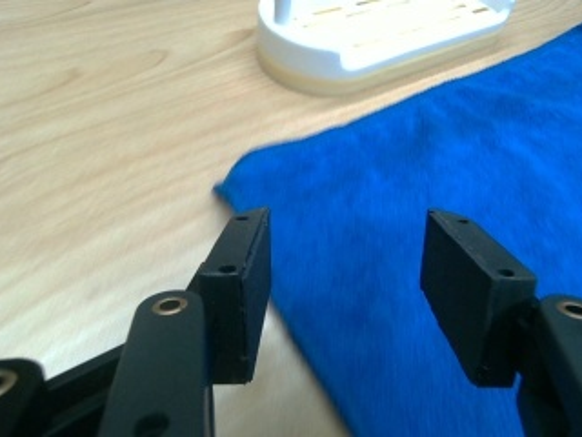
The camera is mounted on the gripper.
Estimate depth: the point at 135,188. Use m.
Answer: About 0.152 m
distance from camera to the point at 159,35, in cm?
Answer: About 21.3 cm
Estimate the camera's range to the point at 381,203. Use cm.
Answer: About 15.8 cm
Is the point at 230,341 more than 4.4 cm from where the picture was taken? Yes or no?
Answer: Yes
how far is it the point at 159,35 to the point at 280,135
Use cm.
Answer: About 9.7 cm
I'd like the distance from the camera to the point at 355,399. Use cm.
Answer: About 11.5 cm
